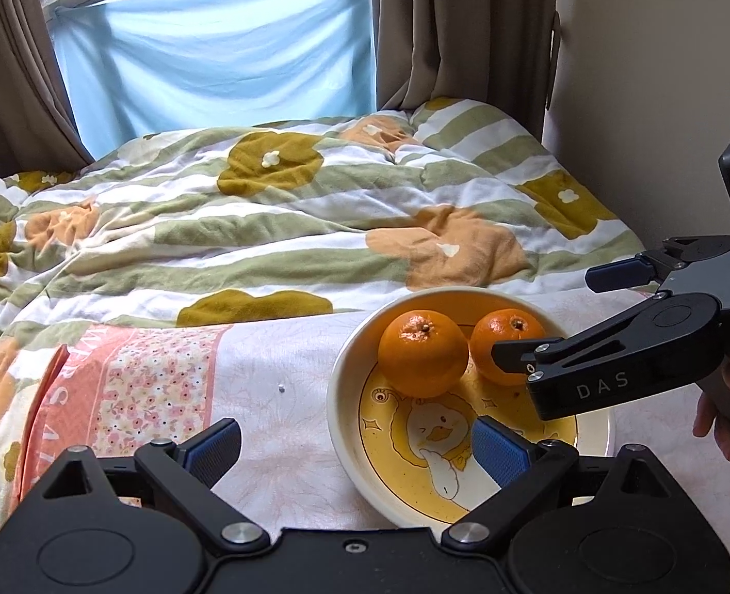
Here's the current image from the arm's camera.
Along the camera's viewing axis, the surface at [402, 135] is 104.6 centimetres out.
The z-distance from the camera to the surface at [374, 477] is 21.6 centimetres.
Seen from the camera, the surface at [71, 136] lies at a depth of 102.4 centimetres.
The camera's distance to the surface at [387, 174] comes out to 77.4 centimetres.
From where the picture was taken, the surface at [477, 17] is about 90.5 centimetres away.
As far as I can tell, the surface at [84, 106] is 105.2 centimetres from the camera.
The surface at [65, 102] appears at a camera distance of 95.0 centimetres.
